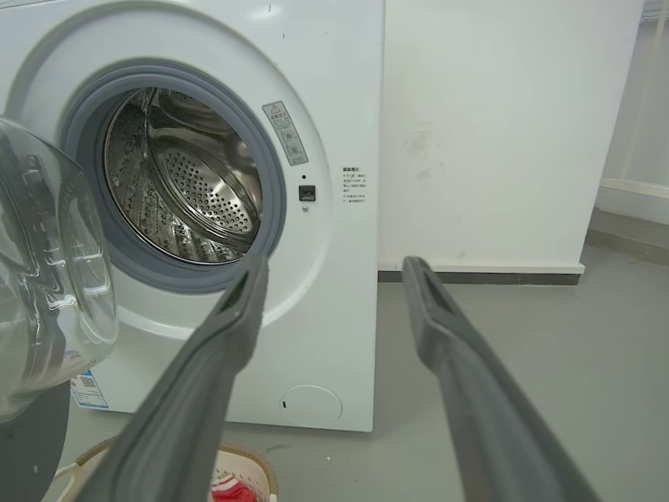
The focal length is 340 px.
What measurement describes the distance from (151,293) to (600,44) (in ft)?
3.779

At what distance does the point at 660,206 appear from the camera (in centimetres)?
129.0

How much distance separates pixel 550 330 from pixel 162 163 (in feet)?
3.587

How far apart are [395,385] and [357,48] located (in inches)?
26.39

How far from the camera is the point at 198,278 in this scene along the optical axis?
1.809 feet

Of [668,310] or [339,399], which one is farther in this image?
[668,310]

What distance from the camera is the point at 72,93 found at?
442mm

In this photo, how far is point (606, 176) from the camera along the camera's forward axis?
53.25 inches

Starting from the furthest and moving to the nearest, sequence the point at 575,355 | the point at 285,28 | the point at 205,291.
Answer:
1. the point at 575,355
2. the point at 205,291
3. the point at 285,28

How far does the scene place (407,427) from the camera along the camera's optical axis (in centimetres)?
68.4

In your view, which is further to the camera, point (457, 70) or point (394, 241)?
point (394, 241)

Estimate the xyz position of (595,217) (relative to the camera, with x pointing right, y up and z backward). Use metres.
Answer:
(1.079, 0.137, -1.423)

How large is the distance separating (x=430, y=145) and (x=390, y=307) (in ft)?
1.586

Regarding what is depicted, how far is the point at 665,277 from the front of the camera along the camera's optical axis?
1.127 m

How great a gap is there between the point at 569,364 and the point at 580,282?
0.443 m

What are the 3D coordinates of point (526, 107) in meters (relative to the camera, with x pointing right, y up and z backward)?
(0.506, 0.381, -0.907)

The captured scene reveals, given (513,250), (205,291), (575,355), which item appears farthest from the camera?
(513,250)

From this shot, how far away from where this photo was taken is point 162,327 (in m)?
0.585

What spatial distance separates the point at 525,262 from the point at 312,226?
0.877 metres

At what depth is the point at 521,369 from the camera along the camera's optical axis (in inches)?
31.71

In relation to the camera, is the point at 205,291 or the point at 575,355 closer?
the point at 205,291

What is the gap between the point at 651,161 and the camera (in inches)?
48.88

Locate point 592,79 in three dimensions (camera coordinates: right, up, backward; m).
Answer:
(0.658, 0.439, -0.864)
